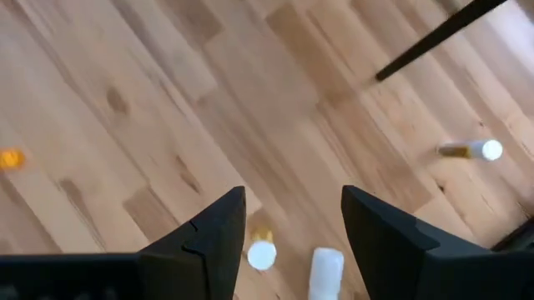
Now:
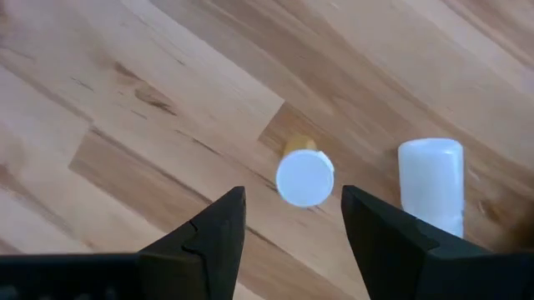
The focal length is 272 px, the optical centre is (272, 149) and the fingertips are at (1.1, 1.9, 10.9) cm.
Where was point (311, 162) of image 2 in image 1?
[266, 248]
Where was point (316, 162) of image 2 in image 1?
[269, 249]
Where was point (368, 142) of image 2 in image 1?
[300, 241]
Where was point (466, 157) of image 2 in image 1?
[345, 263]
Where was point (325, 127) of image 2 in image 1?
[280, 227]
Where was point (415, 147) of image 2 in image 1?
[322, 251]
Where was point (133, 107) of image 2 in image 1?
[175, 182]
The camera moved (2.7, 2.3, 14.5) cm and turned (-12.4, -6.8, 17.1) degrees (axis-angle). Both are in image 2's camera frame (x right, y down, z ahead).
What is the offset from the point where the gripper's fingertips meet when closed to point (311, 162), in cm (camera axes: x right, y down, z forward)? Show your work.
In image 1: (266, 248)
Lens distortion: small, but there's too little parallax to triangulate reliably
Depth ~ 11.2 cm
Right of the camera = (x - centre x) * depth / focal length = (311 - 272) * 11.2 / 272 = 1.6 cm
Down from the camera = (y - centre y) * depth / focal length = (162 - 149) * 11.2 / 272 = 0.5 cm
From the fingertips = (right, down, depth) - fingertips = (1.6, 0.5, 11.2) - (1.1, 1.9, 10.9) = (0.5, -1.4, 0.3) cm
Between the fingers? maybe
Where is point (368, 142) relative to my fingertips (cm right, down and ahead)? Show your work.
In image 1: (300, 241)
Lens distortion: small
With the camera's turn undone = (300, 241) rotated by (12.4, 6.8, -17.1) degrees = (348, 165)
Shift in y = 165 - 142 = 23 px
Pixels from centre = 165 - 149 = 16 px
Depth = (focal length * move down - pixels from centre * move ahead) / shift = (272 * 2.3 - 16 * 14.5) / 23 = (625.6 - 232) / 23 = 393.6 / 23 = 17.1 cm
Right of the camera = (x - centre x) * depth / focal length = (368 - 272) * 17.1 / 272 = 6.0 cm
Down from the camera = (y - centre y) * depth / focal length = (142 - 149) * 17.1 / 272 = -0.4 cm
From the fingertips = (right, down, depth) - fingertips = (6.0, -0.4, 17.1) - (1.1, 1.9, 10.9) = (4.9, -2.3, 6.2) cm
Between the fingers? no
